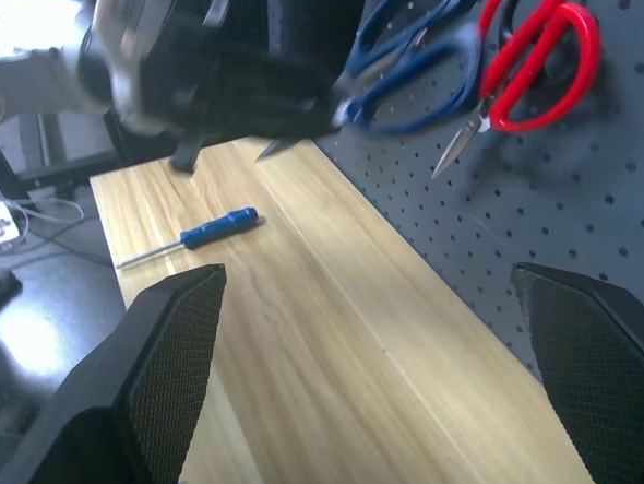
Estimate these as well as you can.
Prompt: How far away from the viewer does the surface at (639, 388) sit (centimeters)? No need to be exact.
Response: approx. 6 cm

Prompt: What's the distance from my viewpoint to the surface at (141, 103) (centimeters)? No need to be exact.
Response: approx. 22 cm

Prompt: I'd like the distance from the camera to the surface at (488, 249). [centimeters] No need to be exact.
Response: approx. 36 cm

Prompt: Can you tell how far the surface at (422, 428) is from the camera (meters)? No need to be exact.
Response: approx. 0.34 m

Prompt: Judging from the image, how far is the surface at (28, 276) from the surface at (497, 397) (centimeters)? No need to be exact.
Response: approx. 136 cm

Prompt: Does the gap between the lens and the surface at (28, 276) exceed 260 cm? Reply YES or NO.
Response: NO

